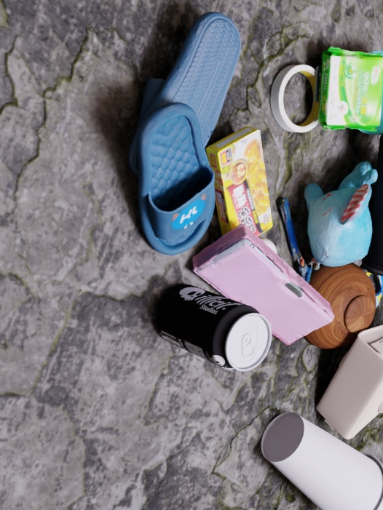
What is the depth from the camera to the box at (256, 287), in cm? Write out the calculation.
Edge pixels: (212, 242), (314, 330)
Physical span across the view: about 18.7 cm
Span in the image = sqrt((314 - 212)^2 + (330 - 242)^2) = 135 px
Focal length: about 670 px
Distance from the camera = focal length * physical span / span in the image = 670 * 18.7 / 135 = 92.8 cm
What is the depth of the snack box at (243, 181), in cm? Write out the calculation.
Edge pixels: (245, 127), (260, 236)
Physical span across the view: about 14.7 cm
Span in the image = sqrt((260 - 245)^2 + (236 - 127)^2) = 110 px
Distance from the camera = focal length * physical span / span in the image = 670 * 14.7 / 110 = 89.5 cm
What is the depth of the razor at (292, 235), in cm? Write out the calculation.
Edge pixels: (278, 198), (308, 281)
Physical span across the view: about 13.1 cm
Span in the image = sqrt((308 - 278)^2 + (281 - 198)^2) = 88 px
Distance from the camera = focal length * physical span / span in the image = 670 * 13.1 / 88 = 99.7 cm
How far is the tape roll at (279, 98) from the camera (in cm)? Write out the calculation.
Edge pixels: (294, 64), (294, 132)
Physical span across the view: about 9.6 cm
Span in the image = 132 - 64 = 68 px
Distance from the camera = focal length * physical span / span in the image = 670 * 9.6 / 68 = 94.6 cm
